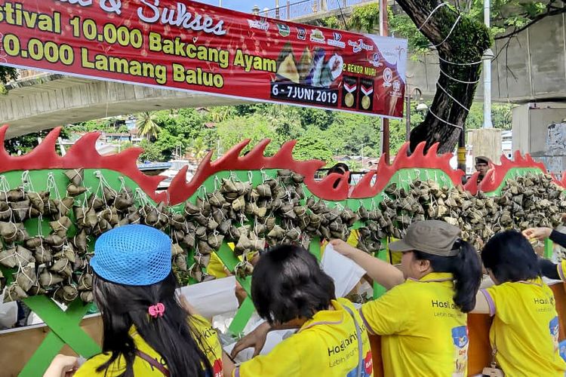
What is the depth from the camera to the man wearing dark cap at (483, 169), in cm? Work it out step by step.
Edge pixels: (478, 156), (478, 183)
Physical size across the view ≈ 33.3 cm
Size in pixels = 183 - 156 = 27 px
Focal length ≈ 540 px
Depth = focal length * physical size / size in pixels = 540 * 33.3 / 27 = 666.0 cm
